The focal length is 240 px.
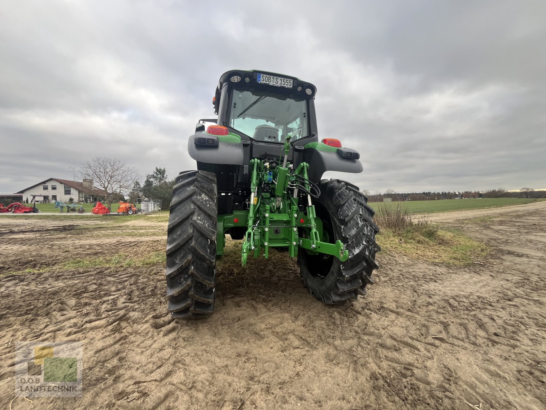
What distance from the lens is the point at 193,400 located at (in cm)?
156

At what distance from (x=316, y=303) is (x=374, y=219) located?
719cm

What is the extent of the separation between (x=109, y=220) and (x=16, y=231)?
6329 millimetres

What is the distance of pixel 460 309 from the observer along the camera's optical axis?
2.92 meters

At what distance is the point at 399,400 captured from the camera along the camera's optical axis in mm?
1592

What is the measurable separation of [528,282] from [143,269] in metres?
6.31

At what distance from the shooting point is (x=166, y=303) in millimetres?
2854

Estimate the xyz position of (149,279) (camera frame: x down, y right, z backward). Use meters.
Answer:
(1.12, -1.88, -3.72)

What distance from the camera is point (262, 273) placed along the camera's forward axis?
3.96 m

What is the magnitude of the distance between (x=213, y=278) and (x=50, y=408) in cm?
122

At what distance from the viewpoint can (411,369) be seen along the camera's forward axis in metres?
1.87

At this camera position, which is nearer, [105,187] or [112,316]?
[112,316]

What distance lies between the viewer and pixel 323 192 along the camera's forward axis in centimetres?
311

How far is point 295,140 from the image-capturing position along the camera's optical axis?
3.50 m

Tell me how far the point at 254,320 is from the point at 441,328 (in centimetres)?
192

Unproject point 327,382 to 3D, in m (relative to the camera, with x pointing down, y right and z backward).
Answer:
(1.26, 0.39, -1.73)

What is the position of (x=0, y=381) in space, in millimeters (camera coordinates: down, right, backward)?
(1213, -1879, -1695)

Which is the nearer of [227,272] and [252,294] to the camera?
[252,294]

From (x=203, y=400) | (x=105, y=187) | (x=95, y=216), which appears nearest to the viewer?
(x=203, y=400)

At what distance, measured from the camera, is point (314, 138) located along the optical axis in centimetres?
350

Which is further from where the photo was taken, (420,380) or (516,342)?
(516,342)

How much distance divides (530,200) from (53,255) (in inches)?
1889

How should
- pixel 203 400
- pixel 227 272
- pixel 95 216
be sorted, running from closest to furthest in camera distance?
pixel 203 400 → pixel 227 272 → pixel 95 216
